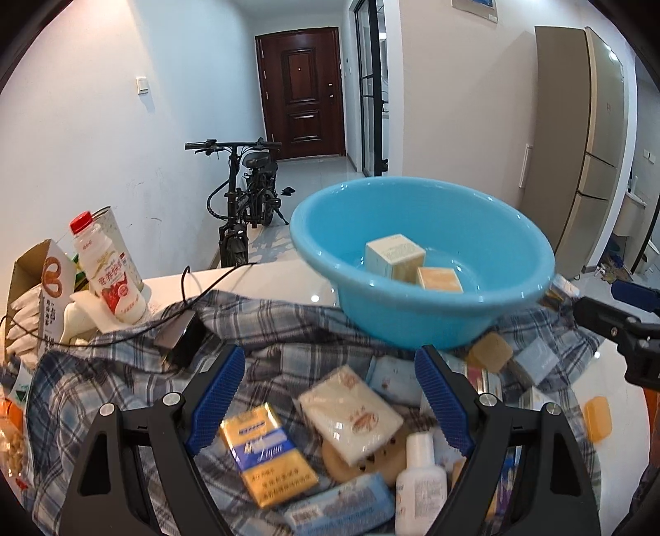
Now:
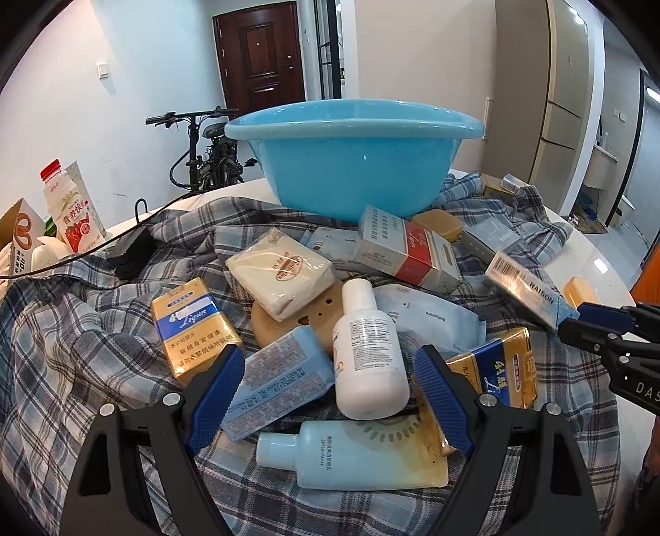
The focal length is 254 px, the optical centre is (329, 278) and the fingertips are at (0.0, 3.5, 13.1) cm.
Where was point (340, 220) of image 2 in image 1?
[405, 350]
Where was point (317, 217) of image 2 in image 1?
[384, 345]
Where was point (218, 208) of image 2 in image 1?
[280, 316]
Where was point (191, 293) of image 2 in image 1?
[262, 423]
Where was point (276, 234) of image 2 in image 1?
[350, 377]
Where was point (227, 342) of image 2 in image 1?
[307, 481]
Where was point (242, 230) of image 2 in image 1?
[310, 356]
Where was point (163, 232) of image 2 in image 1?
[216, 326]
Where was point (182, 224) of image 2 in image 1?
[240, 326]
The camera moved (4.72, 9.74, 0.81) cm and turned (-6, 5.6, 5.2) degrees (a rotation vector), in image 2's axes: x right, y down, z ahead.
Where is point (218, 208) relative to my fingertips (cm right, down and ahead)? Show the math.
Same point in image 1: (280, 316)
Lens distortion: too large to triangulate
Depth ≈ 25.4 cm
Right of the camera ≈ -12.2 cm
Down from the camera ≈ -7.7 cm
From the fingertips = (right, down, depth) - fingertips = (-12.2, -7.7, 25.4) - (0.0, 3.5, 13.1) = (-12.2, -11.2, 12.3) cm
Between the fingers? no
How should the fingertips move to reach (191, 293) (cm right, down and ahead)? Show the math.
Same point in image 1: (262, 423)
Lens distortion: too large to triangulate
Depth ≈ 18.4 cm
Right of the camera ≈ -11.2 cm
Down from the camera ≈ 1.2 cm
From the fingertips = (right, down, depth) - fingertips = (-11.2, 1.2, 18.4) - (0.0, 3.5, 13.1) = (-11.2, -2.3, 5.3) cm
Between the fingers? no
